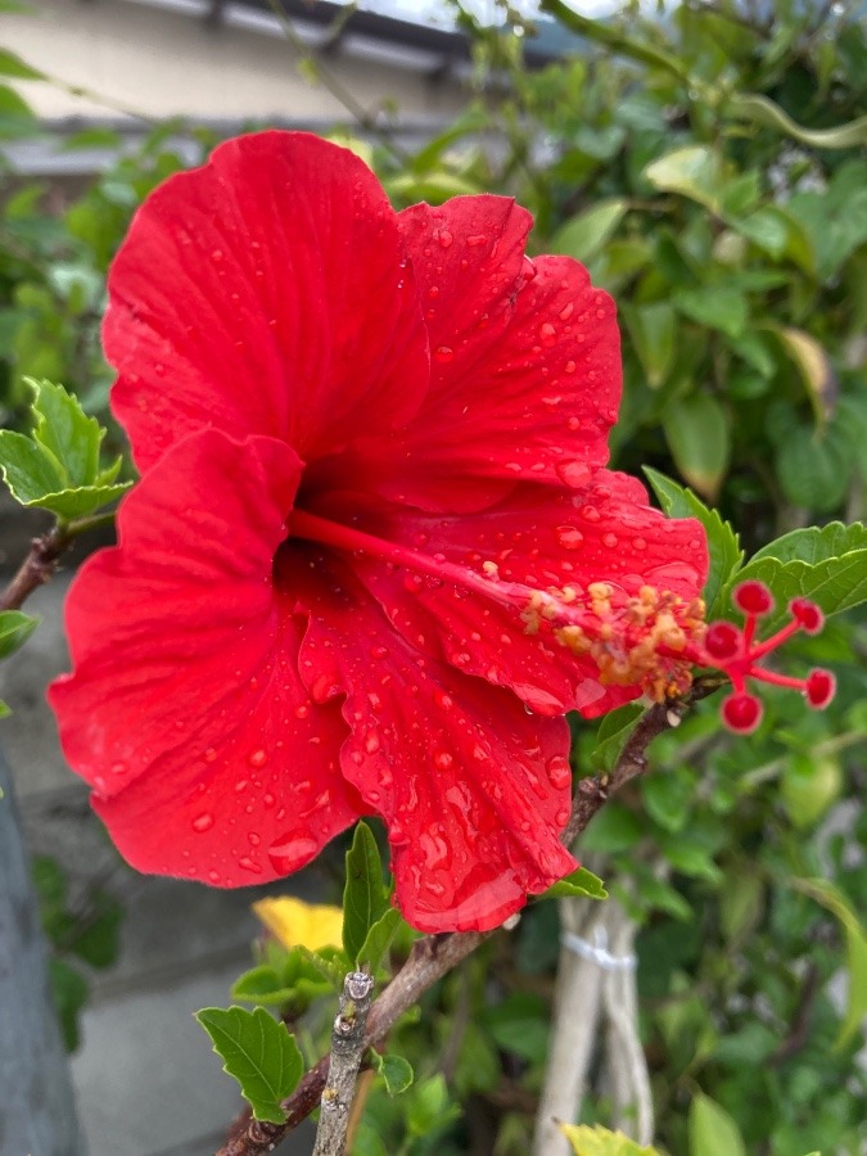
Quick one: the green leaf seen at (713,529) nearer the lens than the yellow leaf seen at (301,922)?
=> Yes.
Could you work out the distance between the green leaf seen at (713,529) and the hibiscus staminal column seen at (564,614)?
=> Approx. 35 millimetres.
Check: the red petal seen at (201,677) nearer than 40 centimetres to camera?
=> Yes.
